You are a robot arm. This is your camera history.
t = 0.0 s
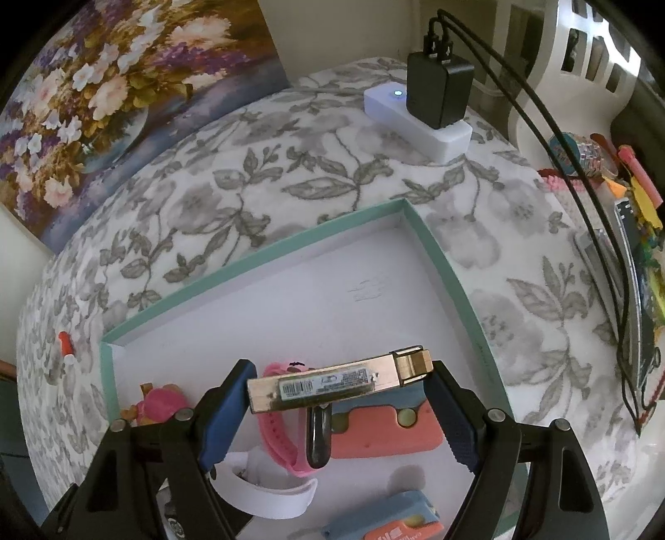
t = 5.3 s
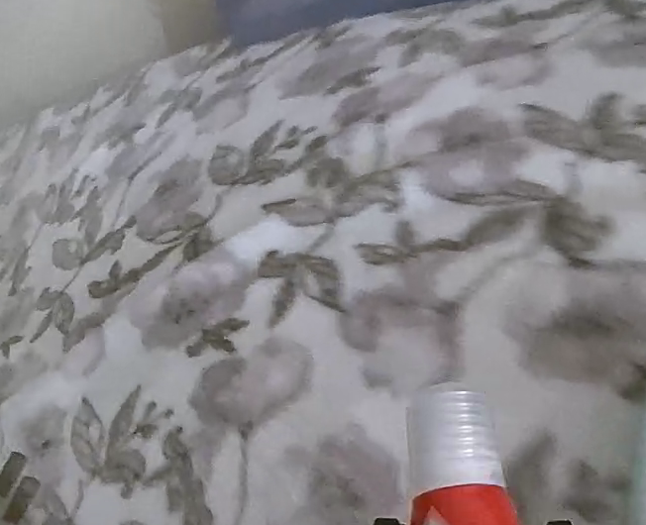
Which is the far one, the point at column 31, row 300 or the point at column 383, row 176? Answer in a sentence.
The point at column 31, row 300 lies farther out.
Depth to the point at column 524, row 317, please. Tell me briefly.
238 mm.
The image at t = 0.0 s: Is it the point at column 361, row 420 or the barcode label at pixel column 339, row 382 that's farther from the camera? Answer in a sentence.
The more distant is the point at column 361, row 420.
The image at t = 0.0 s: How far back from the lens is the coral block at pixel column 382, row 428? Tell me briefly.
Looks like 122 mm.
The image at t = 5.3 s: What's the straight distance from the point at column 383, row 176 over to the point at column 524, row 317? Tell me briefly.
Somewhere around 121 mm.
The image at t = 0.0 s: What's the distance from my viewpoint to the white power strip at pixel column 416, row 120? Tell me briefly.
Looks like 185 mm.
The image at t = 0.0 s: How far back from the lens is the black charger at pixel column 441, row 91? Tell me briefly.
Looks like 137 mm.
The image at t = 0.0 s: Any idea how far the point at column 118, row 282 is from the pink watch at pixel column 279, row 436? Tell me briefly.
254 mm
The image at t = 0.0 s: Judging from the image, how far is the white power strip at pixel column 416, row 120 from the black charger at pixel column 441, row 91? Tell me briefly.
48 mm
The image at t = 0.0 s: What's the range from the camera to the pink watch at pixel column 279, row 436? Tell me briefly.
About 135 mm from the camera.
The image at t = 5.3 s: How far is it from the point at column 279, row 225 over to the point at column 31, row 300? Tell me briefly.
231 mm
